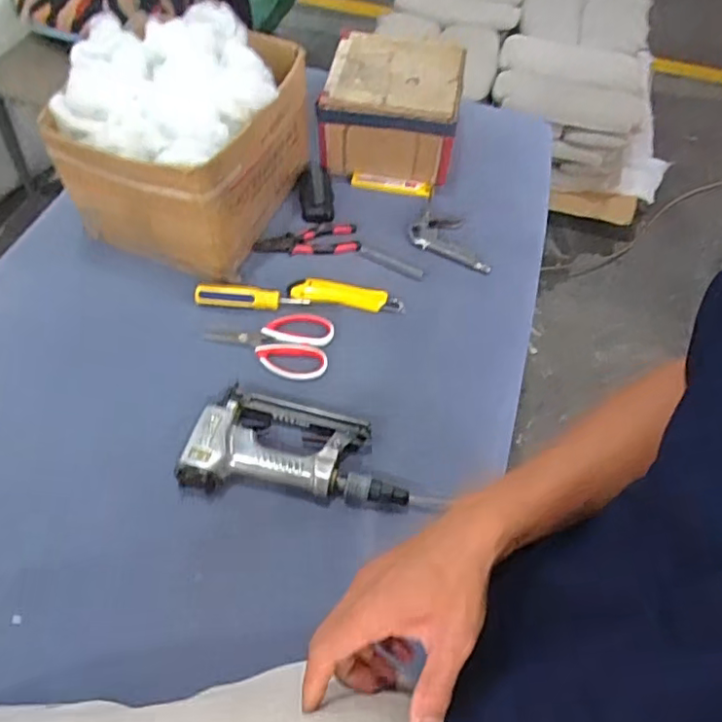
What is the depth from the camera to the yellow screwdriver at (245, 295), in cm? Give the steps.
Opposite edges: (193, 294), (309, 301)
Physical size across the view: about 16.1 cm
Apparent size = sqrt((309 - 193)^2 + (301 - 294)^2) = 116 px
Focal length: about 580 px
Distance from the camera = focal length * physical size / apparent size = 580 * 16.1 / 116 = 80.5 cm
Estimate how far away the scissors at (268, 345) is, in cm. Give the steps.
Opposite edges: (205, 337), (334, 337)
Physical size across the view: about 17.1 cm
Apparent size = 334 - 205 = 129 px
Distance from the camera = focal length * physical size / apparent size = 580 * 17.1 / 129 = 76.9 cm
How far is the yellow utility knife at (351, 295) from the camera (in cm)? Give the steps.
Opposite edges: (288, 287), (403, 304)
Physical size across the view: about 16.1 cm
Apparent size = sqrt((403 - 288)^2 + (304 - 287)^2) = 116 px
Distance from the camera = focal length * physical size / apparent size = 580 * 16.1 / 116 = 80.5 cm
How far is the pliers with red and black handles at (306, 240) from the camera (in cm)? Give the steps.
Opposite edges: (253, 247), (360, 244)
Physical size across the view: about 15.8 cm
Apparent size = sqrt((360 - 253)^2 + (247 - 244)^2) = 107 px
Distance from the camera = focal length * physical size / apparent size = 580 * 15.8 / 107 = 85.6 cm
